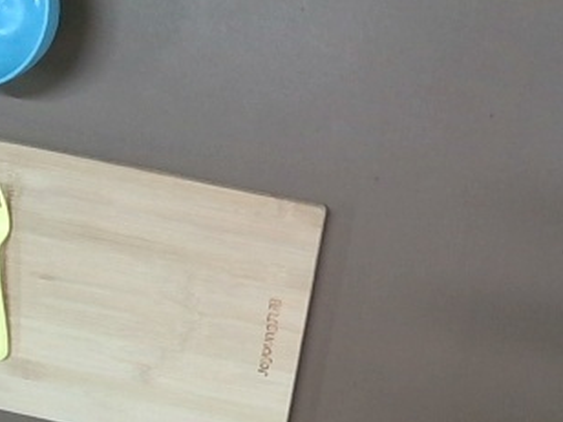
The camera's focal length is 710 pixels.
[request] So is the spot at pixel (384, 236) further from the camera than 47 inches, would you say? (Y/N)
[reply] N
[request] So is the spot at pixel (448, 77) further from the camera than 40 inches, would you say? (Y/N)
[reply] N
[request] So is the spot at pixel (212, 200) further from the camera than 30 inches, would you say? (Y/N)
[reply] N
[request] So is the spot at pixel (344, 172) further from the camera than 10 inches, would you say? (Y/N)
[reply] Y
